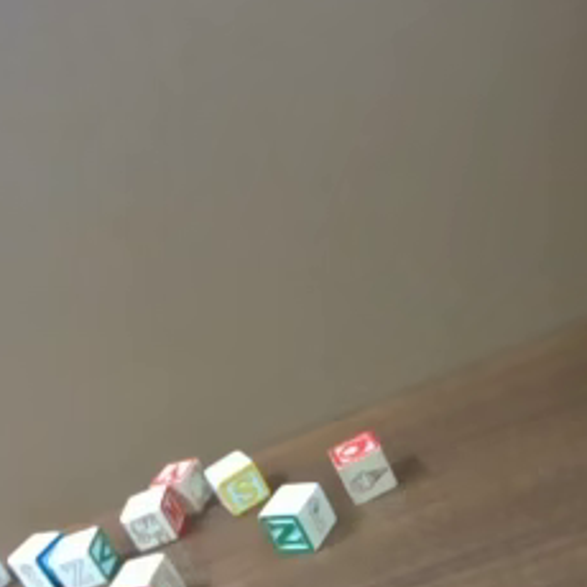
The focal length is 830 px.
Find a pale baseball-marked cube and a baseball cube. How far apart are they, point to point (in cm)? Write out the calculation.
Pale baseball-marked cube: pixel (299, 516), depth ≈ 47.7 cm
Baseball cube: pixel (356, 455), depth ≈ 50.4 cm
Difference in the image plane ≈ 4.6 cm
Depth difference = 50.4 - 47.7 = 2.7 cm
Distance = sqrt(difference in the image plane^2 + depth difference^2) = sqrt(4.6^2 + 2.7^2) = 5.3 cm
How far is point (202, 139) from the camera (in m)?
0.559
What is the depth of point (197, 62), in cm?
54.0
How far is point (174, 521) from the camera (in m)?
0.568
